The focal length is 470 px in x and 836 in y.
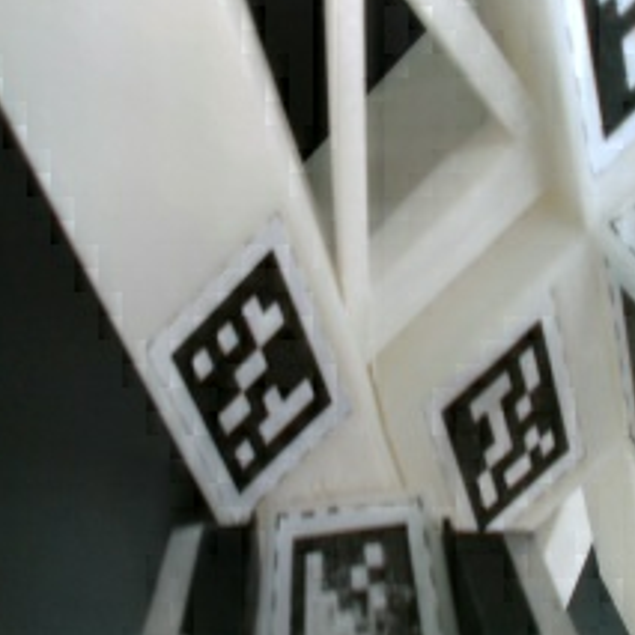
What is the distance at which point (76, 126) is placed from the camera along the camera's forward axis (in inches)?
2.60

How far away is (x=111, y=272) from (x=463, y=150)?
0.07 meters

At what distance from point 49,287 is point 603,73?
0.18m

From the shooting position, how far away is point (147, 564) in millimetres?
216

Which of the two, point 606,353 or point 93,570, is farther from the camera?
point 93,570

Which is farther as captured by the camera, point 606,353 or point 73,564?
point 73,564

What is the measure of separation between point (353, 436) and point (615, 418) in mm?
54

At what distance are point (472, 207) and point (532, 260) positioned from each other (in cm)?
1.2

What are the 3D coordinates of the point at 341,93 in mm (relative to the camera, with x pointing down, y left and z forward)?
(-21, -4, 79)

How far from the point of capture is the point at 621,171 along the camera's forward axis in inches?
3.14

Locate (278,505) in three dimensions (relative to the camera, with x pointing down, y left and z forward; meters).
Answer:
(0.019, 0.007, 0.084)

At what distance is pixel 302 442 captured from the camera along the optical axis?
8.5 cm

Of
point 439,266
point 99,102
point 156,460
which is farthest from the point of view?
point 156,460

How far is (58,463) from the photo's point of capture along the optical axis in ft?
0.64

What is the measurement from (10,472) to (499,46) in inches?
7.97

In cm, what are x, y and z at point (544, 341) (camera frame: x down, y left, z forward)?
(0.2, -4.2, 8.8)

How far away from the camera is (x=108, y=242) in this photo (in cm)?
7.1

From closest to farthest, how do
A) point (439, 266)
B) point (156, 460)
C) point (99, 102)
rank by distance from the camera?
point (99, 102) < point (439, 266) < point (156, 460)

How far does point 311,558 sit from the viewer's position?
7.5 cm

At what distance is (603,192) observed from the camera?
0.264 ft

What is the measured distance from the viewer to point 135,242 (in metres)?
0.07

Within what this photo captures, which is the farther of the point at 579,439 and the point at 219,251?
the point at 579,439

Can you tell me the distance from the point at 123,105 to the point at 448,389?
0.06m
